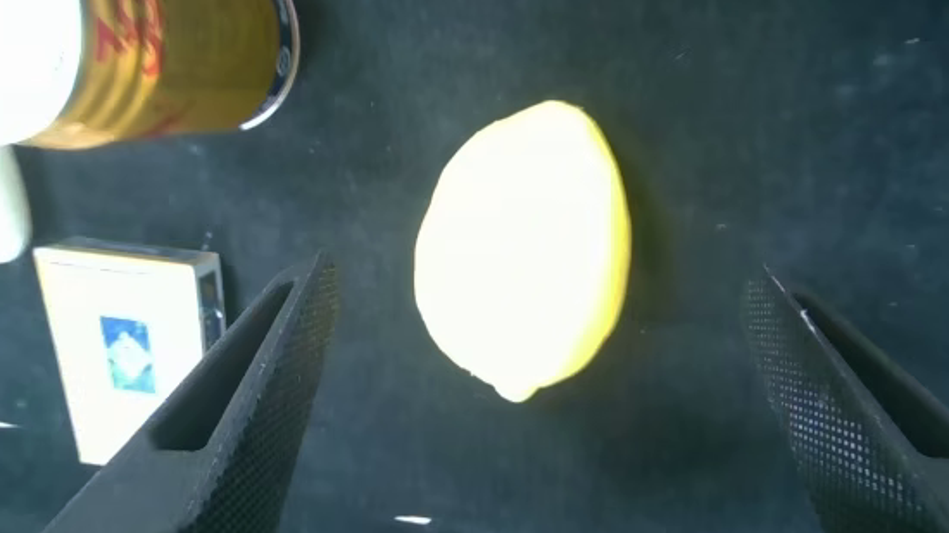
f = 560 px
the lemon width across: 2.6 in
